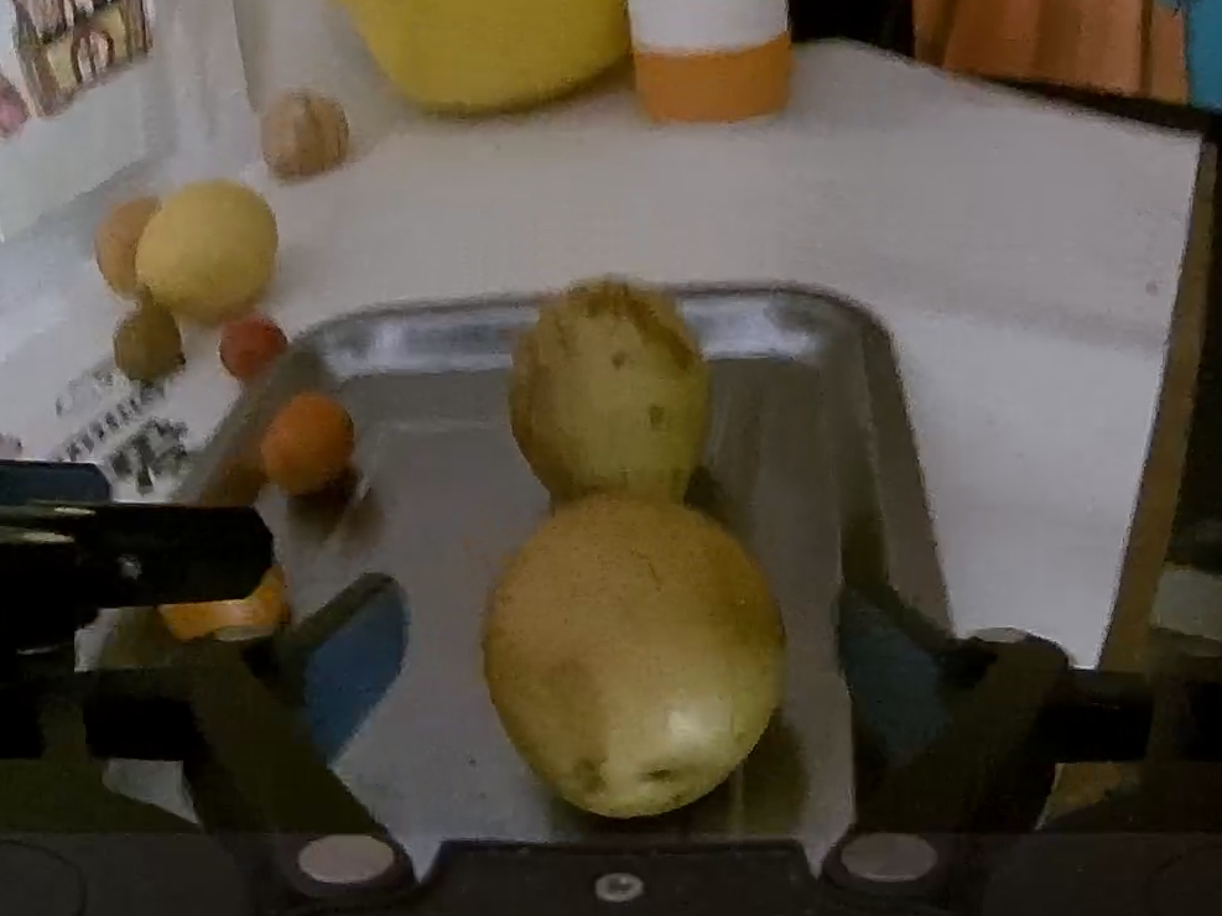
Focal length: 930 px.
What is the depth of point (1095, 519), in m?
0.21
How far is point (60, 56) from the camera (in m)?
0.39
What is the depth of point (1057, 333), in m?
0.27
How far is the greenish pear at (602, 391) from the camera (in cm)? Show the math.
Real span ≈ 4.9 cm
Opposite edges: (509, 391), (710, 391)
Span in the image = 710 − 509 = 201 px
Depth = focal length × real span / span in the image = 930 × 4.9 / 201 = 22.7 cm
